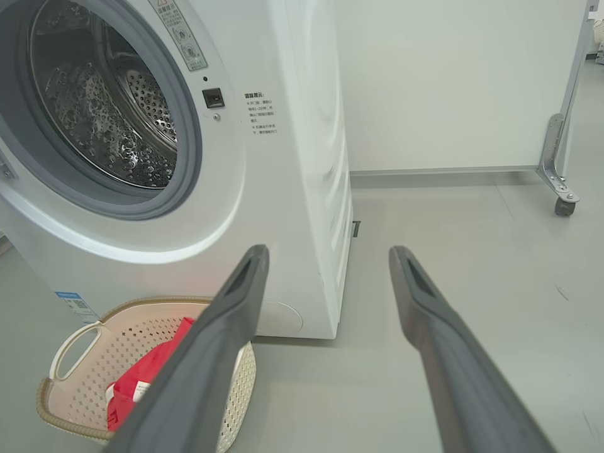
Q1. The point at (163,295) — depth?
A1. 23.7 in

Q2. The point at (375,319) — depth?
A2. 25.4 in

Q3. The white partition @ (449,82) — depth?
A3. 34.3 in

